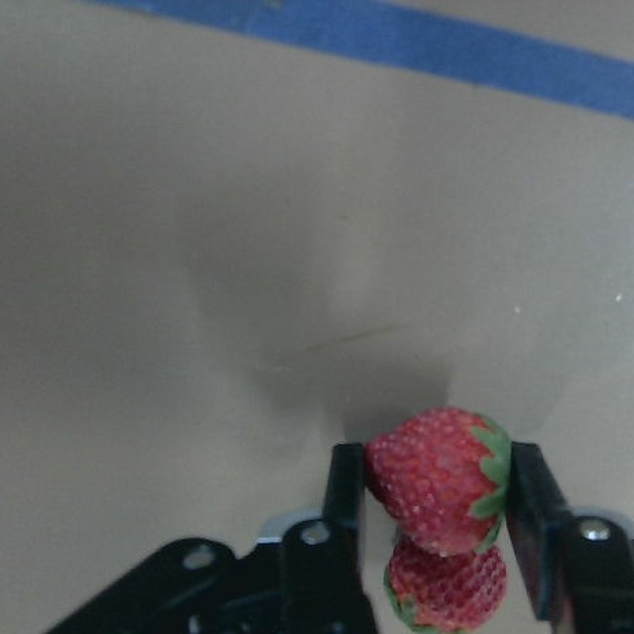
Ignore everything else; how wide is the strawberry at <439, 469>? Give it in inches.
1.2
